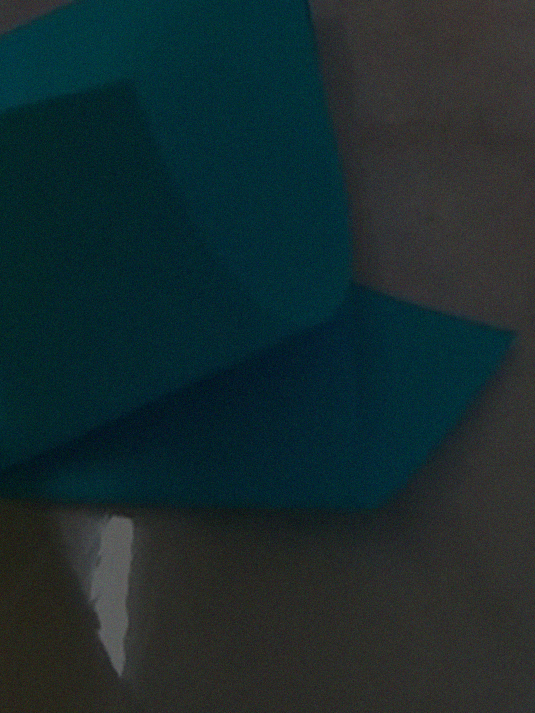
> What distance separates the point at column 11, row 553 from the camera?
0.083m
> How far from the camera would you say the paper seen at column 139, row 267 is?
0.091m
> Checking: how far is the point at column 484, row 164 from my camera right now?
0.084m
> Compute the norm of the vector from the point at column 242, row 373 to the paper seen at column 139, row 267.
0.017m
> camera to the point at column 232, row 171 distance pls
0.094m
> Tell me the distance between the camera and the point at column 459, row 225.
0.081m
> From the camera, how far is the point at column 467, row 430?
0.071m
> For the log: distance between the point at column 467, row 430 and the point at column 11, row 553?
0.039m
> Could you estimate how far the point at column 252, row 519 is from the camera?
0.075m
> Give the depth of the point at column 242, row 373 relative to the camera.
0.081m
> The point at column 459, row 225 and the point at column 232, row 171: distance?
0.024m
